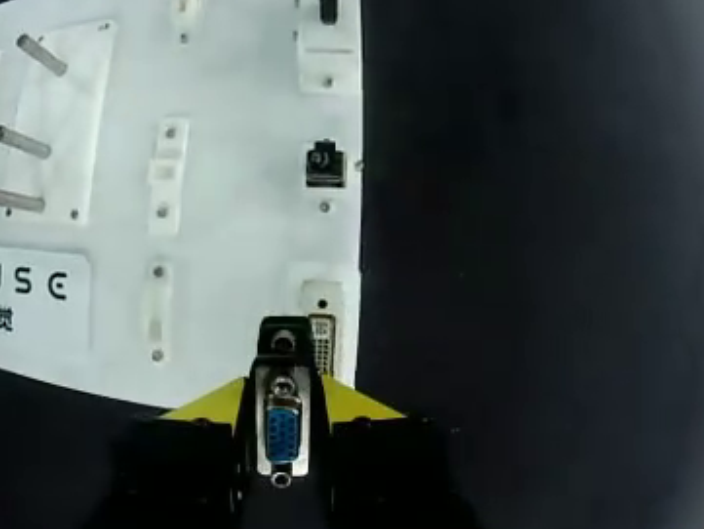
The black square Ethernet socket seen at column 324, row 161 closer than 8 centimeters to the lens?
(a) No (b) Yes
(a)
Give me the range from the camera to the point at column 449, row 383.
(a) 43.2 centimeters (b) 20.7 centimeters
(b)
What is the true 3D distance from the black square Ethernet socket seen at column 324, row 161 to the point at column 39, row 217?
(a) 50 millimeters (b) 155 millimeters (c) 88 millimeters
(b)
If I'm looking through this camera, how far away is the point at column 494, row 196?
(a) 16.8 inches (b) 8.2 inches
(b)
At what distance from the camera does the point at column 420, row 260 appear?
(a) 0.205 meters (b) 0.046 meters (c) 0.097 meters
(a)
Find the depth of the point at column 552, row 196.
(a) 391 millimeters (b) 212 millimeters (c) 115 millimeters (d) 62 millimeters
(b)
